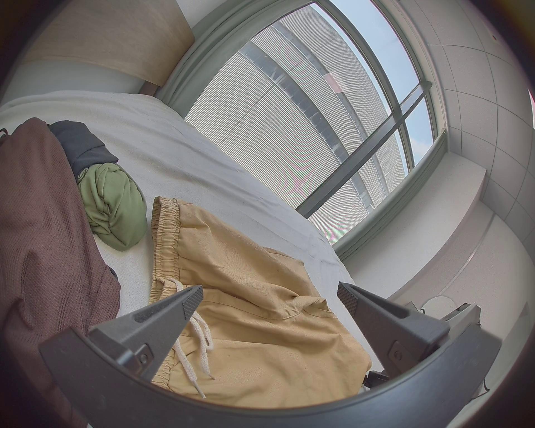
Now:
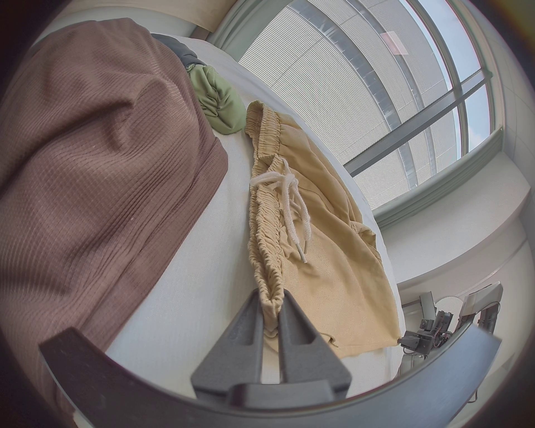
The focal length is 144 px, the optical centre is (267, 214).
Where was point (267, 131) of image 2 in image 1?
[163, 243]
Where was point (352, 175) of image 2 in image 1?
[307, 215]
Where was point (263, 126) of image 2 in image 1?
[159, 237]
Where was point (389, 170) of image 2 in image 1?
[345, 201]
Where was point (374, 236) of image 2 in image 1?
[323, 301]
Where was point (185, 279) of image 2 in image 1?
out of view
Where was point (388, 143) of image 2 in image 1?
[339, 177]
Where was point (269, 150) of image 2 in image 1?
[167, 267]
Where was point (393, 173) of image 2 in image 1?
[349, 203]
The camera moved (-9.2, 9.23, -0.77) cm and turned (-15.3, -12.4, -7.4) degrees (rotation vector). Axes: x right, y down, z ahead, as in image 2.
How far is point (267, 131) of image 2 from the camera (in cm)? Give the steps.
In image 1: (163, 243)
Lens distortion: too large to triangulate
Depth by eye ≈ 18.4 cm
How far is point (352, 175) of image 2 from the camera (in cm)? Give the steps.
In image 1: (307, 215)
Lens distortion: too large to triangulate
Depth by eye ≈ 128.0 cm
